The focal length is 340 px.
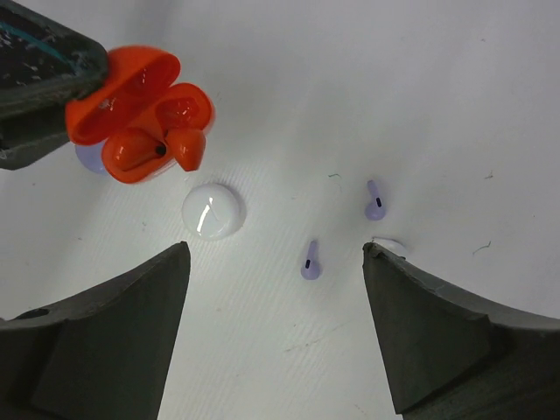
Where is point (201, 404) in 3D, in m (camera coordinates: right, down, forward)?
(-0.074, 0.184, 0.322)

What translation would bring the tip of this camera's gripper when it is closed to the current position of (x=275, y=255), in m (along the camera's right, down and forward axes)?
(-0.002, 0.023, 0.151)

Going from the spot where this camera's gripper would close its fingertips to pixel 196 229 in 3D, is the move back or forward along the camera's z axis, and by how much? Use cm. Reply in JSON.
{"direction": "forward", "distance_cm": 13.7}

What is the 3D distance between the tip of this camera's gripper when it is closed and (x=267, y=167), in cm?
15.6

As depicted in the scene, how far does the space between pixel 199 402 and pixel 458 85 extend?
0.362m

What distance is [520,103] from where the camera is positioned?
268mm

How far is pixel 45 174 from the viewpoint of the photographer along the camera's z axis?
0.318 metres

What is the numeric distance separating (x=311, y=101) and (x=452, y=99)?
113mm

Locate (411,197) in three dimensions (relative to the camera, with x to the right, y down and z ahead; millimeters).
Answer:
(110, -12, 284)

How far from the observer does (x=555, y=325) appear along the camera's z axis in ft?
0.216

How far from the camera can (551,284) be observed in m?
0.277

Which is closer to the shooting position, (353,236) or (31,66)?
(31,66)

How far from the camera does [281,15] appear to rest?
28.2 centimetres

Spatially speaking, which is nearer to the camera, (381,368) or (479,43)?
(479,43)

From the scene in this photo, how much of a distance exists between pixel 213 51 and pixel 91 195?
0.172 meters

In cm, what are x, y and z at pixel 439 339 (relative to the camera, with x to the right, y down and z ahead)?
(3.8, 3.0, 8.0)

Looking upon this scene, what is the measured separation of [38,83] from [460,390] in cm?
14.2

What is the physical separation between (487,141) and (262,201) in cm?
19.1

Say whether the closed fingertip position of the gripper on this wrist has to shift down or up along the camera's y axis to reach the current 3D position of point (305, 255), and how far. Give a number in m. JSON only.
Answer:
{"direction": "down", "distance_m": 0.022}

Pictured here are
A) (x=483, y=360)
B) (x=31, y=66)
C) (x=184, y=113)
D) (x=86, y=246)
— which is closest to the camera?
(x=483, y=360)

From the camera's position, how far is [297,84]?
28.6cm

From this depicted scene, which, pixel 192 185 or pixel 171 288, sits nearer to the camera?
pixel 171 288

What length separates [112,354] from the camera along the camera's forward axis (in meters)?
0.080

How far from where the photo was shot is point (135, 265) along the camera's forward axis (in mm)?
316

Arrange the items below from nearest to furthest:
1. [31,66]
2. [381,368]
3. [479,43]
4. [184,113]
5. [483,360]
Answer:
[483,360]
[31,66]
[184,113]
[479,43]
[381,368]

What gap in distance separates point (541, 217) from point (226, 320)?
28.0cm

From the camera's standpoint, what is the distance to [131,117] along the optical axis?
0.411 feet
